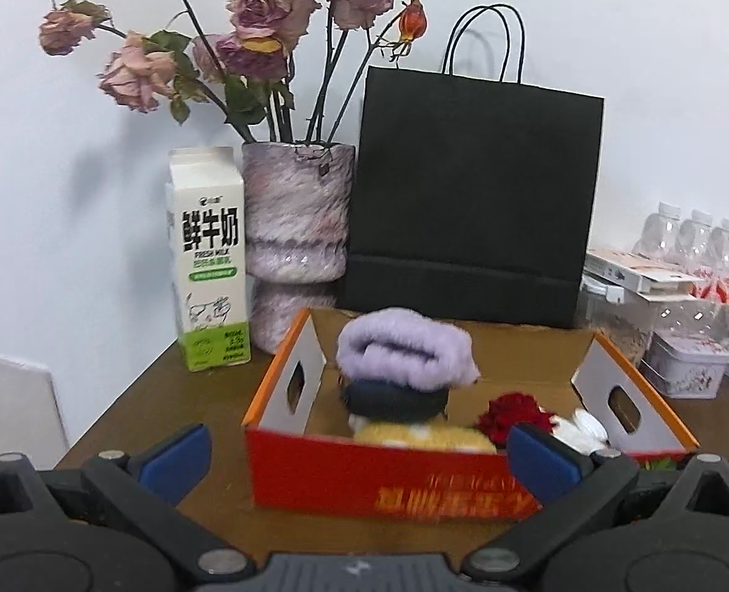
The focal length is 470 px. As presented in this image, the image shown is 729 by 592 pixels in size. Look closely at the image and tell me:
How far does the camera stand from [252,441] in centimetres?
27.4

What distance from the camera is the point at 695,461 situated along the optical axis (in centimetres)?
7.9

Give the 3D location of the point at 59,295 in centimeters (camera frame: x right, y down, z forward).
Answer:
(-50.6, -0.5, 65.2)

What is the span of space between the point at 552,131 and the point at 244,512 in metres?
0.437

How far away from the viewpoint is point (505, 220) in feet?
1.497

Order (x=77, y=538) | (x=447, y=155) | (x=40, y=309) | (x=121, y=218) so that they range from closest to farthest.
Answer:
(x=77, y=538)
(x=447, y=155)
(x=121, y=218)
(x=40, y=309)

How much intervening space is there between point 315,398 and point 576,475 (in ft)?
1.185

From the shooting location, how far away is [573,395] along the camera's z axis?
0.472 metres

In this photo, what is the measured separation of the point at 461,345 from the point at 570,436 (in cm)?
15.3

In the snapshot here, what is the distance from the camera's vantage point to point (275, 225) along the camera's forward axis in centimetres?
46.0

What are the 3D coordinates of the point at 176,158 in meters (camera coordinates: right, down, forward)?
(-0.187, -0.139, 0.424)

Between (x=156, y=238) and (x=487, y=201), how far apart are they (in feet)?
1.466

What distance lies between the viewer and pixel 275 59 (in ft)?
1.160

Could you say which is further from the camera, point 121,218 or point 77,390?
point 77,390

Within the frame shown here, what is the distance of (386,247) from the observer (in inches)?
18.84

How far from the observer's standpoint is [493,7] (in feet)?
1.493

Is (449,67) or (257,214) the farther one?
(449,67)

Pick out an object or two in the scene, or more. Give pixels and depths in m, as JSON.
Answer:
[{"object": "milk carton", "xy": [207, 253], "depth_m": 0.441}, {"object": "black paper bag", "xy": [472, 202], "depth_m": 0.456}]
